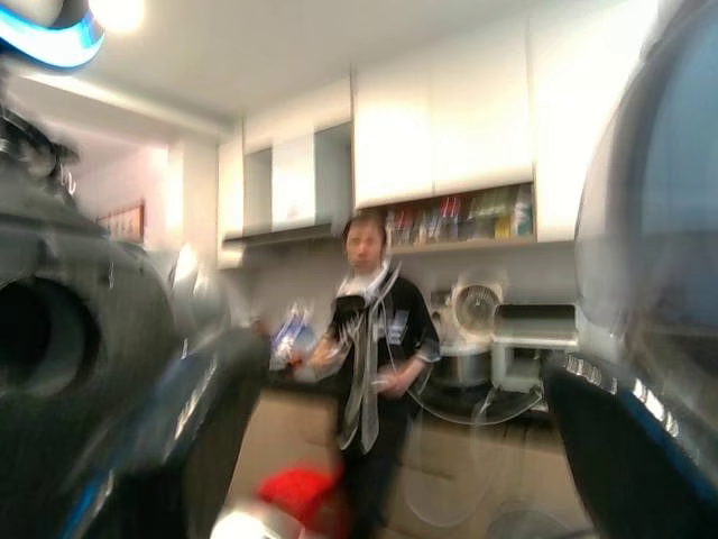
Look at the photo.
> depth of the surface at [559, 402]
[cm] A rough figure will do. Don't use digits.
nine centimetres
> Ranking the surface at [636, 393] and the surface at [26, 125] by distance from the camera, which comes out farther?
the surface at [26, 125]
> Guess how far the surface at [664, 486] is from the lens. [cm] A rough figure will do. Don't use digits.
seven centimetres
